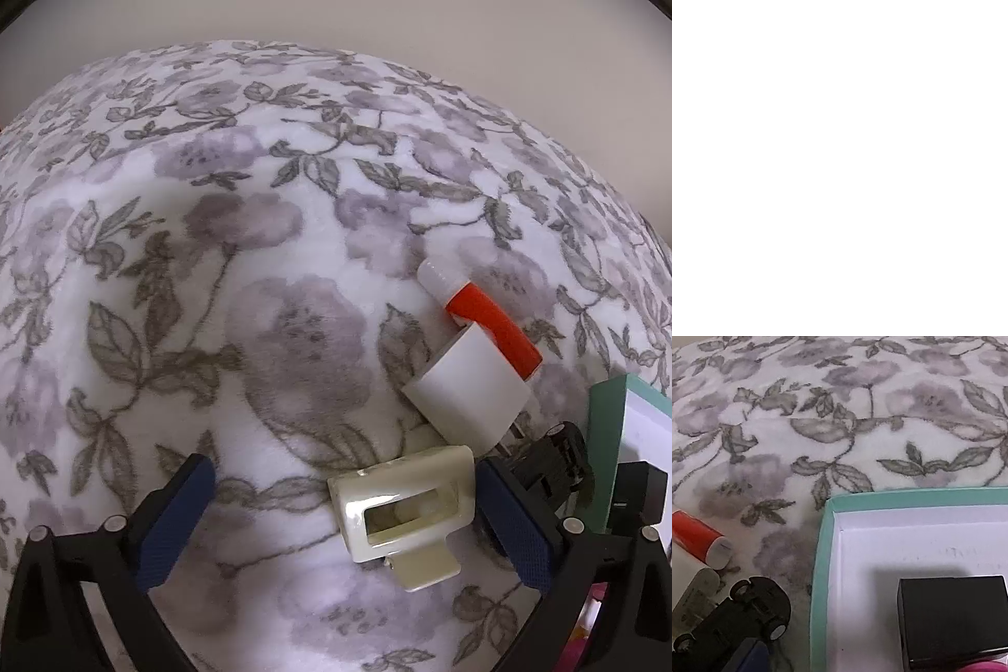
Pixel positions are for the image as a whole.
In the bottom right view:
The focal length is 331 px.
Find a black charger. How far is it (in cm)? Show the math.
Location: (953, 623)
Edge pixels: (953, 577), (960, 666)
Apparent span = sqrt((960 - 953)^2 + (666 - 577)^2) = 89 px
Real span ≈ 4.0 cm
Distance from the camera = focal length * real span / apparent span = 331 * 4.0 / 89 = 14.9 cm
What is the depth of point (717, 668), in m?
0.138
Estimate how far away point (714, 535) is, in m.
0.172
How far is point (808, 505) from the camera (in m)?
0.205
